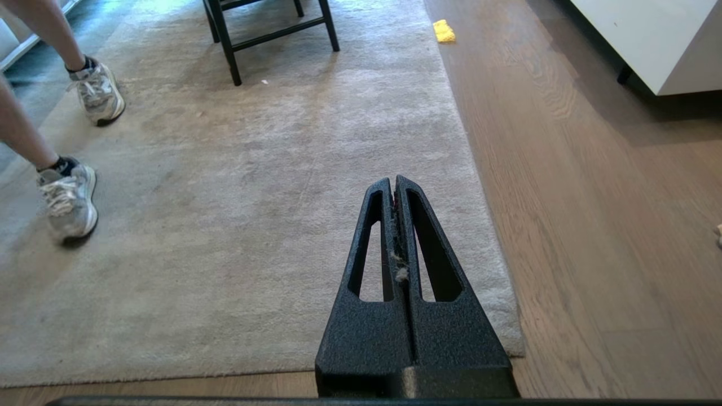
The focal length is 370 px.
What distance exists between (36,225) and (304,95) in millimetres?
841

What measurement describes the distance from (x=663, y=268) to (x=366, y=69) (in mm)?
1026

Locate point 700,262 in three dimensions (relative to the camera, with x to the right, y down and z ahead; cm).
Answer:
(70.7, 11.2, 75.8)

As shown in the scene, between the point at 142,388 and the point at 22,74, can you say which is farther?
the point at 22,74

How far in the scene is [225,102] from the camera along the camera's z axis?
124.7 centimetres

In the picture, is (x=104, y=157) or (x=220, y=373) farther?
(x=104, y=157)

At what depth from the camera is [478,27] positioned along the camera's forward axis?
1.42 metres

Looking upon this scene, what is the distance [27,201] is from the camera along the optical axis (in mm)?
1040

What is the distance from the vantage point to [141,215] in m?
0.97

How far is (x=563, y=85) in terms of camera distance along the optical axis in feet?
3.79

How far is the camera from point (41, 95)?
138.1cm

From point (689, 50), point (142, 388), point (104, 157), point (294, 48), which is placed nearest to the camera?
point (142, 388)

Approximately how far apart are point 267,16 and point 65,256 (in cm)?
124.9

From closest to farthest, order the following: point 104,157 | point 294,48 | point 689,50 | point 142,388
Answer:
point 142,388
point 689,50
point 104,157
point 294,48

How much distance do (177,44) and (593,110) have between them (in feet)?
5.21

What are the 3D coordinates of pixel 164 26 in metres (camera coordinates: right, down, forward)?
(-0.894, -0.832, 1.657)

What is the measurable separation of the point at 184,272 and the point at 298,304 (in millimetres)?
293

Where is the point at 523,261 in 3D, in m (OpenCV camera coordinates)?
(0.355, 0.116, 0.800)

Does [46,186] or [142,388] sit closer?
[142,388]

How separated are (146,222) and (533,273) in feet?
3.12

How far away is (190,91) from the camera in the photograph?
4.298 feet

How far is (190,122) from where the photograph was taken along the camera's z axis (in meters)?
1.20

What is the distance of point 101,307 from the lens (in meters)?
0.81
